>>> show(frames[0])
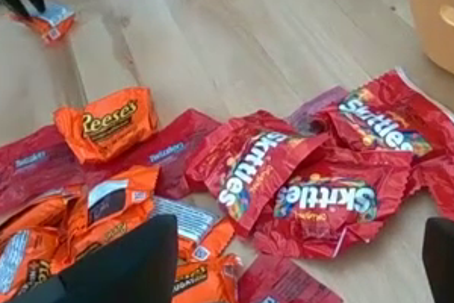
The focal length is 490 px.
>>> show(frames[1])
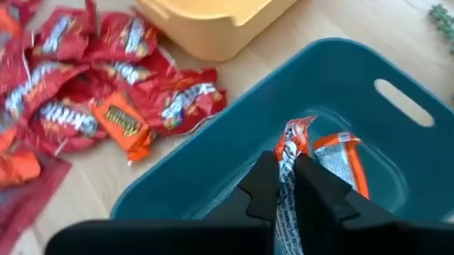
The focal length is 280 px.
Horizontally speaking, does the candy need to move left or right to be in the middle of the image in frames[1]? right
